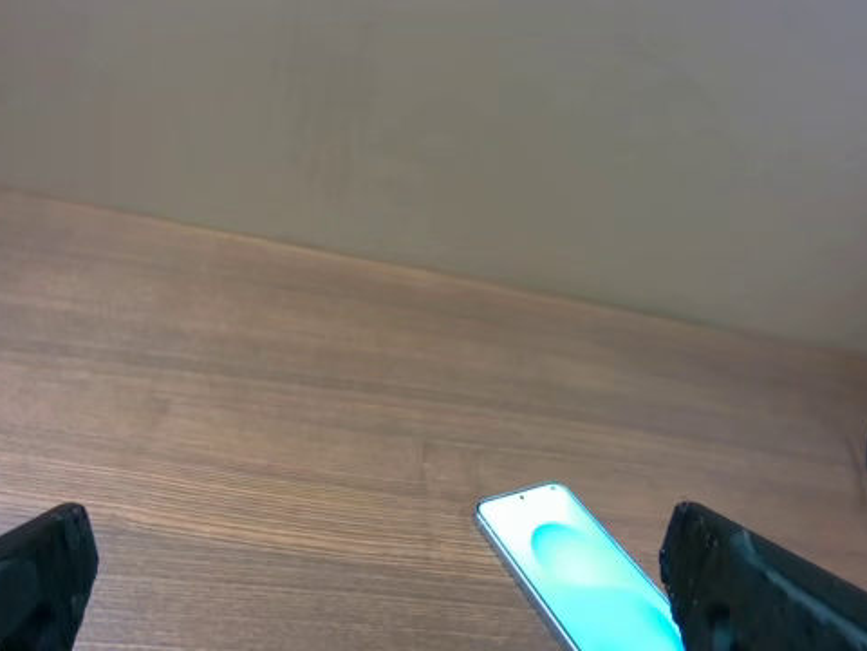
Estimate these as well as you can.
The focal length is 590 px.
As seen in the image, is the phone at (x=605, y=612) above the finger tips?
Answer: No.
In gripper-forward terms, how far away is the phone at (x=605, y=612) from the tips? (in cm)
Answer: 12.9 centimetres.
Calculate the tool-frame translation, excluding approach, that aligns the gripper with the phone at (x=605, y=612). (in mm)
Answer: 112 millimetres to the right / 185 millimetres down.
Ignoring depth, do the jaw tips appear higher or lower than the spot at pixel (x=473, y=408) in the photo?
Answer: Lower.
